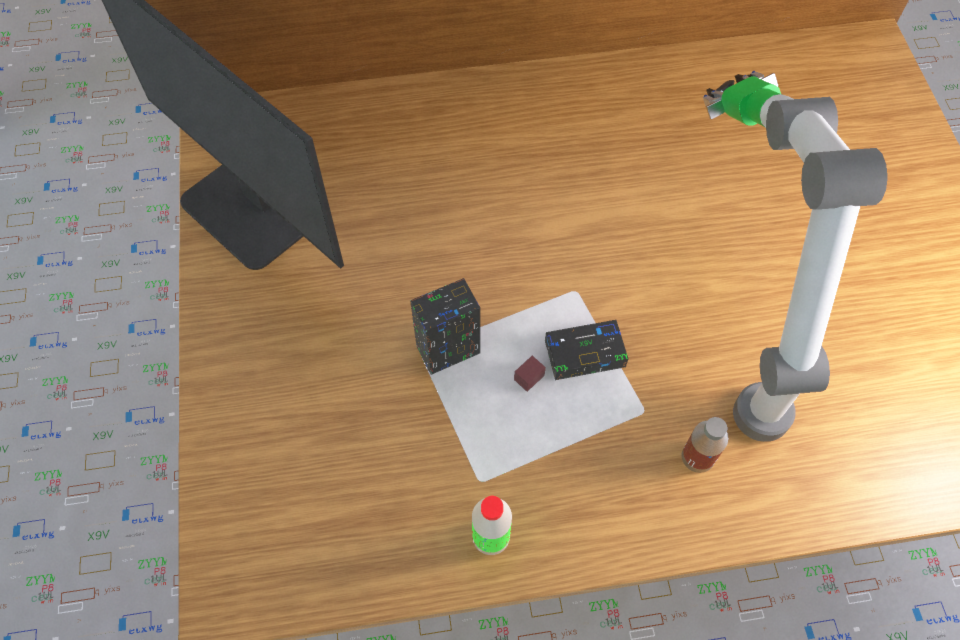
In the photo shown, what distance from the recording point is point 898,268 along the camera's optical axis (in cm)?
154.1

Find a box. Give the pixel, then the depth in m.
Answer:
(586, 349), 1.431 m

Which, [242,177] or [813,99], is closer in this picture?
[813,99]

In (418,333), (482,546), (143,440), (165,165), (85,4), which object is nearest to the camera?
(482,546)

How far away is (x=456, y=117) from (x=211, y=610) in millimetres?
953

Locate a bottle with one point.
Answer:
(705, 445)

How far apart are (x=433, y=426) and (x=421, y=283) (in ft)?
0.848

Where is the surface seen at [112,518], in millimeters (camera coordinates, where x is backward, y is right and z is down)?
(-2092, -847, 457)

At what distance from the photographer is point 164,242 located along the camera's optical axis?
2451mm

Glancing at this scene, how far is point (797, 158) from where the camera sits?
1652mm

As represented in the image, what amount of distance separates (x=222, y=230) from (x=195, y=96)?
26.1 centimetres

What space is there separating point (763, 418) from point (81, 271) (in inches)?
72.22

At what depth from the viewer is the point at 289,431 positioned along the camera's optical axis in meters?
1.401

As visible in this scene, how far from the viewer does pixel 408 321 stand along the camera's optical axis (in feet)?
4.896

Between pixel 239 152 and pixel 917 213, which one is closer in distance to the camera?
pixel 239 152

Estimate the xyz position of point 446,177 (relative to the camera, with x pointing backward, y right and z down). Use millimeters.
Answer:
(-1632, -60, -256)

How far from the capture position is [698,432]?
4.258ft

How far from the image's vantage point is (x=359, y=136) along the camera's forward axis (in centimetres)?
167.6

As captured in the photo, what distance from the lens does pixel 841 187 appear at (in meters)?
1.036
